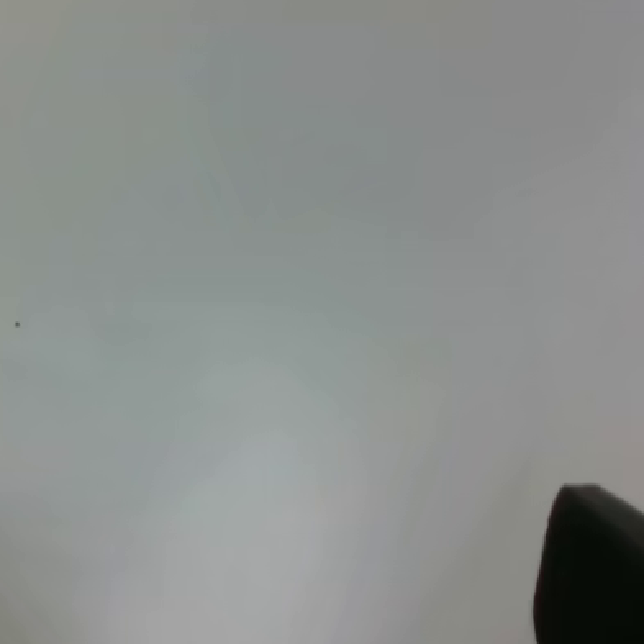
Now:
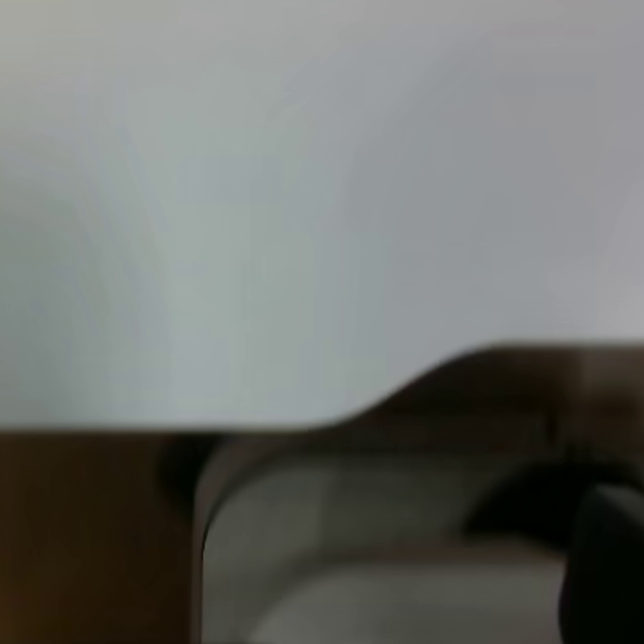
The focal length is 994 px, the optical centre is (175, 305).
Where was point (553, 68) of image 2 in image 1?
out of view
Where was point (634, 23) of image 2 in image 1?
out of view
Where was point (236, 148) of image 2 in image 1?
out of view
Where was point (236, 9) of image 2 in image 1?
out of view
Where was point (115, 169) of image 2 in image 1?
out of view
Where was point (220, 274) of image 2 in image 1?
out of view
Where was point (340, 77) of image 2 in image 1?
out of view
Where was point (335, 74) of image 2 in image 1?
out of view
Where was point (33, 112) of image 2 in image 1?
out of view
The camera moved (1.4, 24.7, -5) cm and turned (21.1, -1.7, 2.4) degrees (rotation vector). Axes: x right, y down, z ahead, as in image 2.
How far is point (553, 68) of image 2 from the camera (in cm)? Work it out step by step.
Same point in image 1: out of view, so can't triangulate
Depth by eye ≈ 23.1 cm
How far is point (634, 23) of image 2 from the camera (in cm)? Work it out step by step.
Same point in image 1: out of view, so can't triangulate
Depth by eye ≈ 22.9 cm
